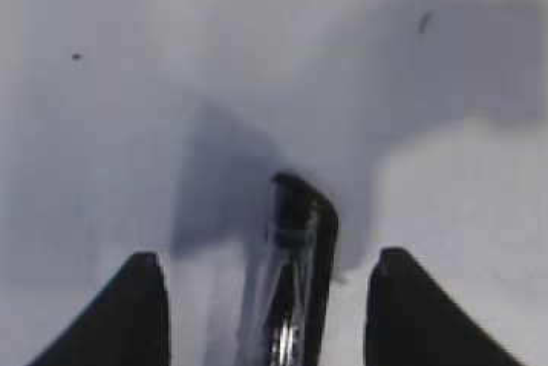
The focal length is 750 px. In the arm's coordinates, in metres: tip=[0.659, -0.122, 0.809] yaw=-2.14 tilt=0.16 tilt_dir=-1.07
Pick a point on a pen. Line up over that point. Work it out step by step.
Pen: at (293, 274)
Spot straight below the gripper: (258, 246)
Gap right in the picture ≈ 0.005 m
Gap up in the picture ≈ -0.005 m
Picture right, in the arm's axes = (cos(yaw), sin(yaw)) = (cos(-2.14), sin(-2.14)) = (-0.539, -0.842)
Picture up, in the arm's axes = (-sin(yaw), cos(yaw)) = (0.842, -0.539)
Move = gap right × picture right + gap up × picture up = 0.005 × (-0.539, -0.842) + (-0.005) × (0.842, -0.539) = (-0.007, -0.002) m
Target = tip + move = (0.659, -0.122) + (-0.007, -0.002) = (0.652, -0.124) m
Distance to move = √((-0.007)² + (-0.002)²) = 0.007 m
Lined up to begin with (within 0.02 m)? 0.007 < 0.02, so yes
